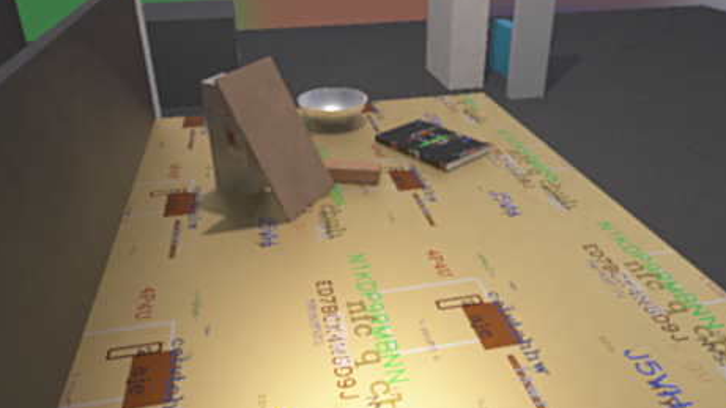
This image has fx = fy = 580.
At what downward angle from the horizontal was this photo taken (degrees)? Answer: 29
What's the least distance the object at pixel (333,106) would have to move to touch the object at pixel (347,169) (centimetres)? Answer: 19
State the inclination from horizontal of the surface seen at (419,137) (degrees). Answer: 0
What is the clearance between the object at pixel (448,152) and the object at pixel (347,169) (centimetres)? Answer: 9
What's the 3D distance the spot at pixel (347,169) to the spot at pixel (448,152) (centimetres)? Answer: 21
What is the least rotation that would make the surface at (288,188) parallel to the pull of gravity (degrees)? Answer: 28
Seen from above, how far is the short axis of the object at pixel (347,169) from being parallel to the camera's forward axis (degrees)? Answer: 8
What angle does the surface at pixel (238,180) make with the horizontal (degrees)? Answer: 90
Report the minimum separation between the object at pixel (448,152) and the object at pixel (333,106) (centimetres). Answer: 9
